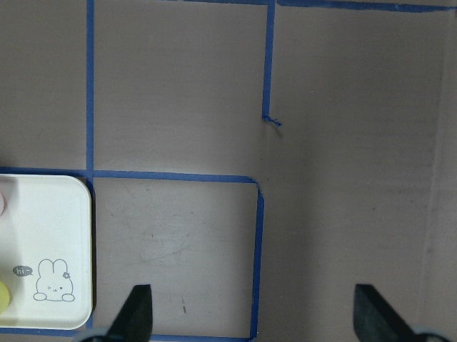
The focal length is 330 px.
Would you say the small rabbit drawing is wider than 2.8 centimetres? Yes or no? yes
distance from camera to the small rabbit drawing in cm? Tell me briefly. The small rabbit drawing sits about 47.7 centimetres away.
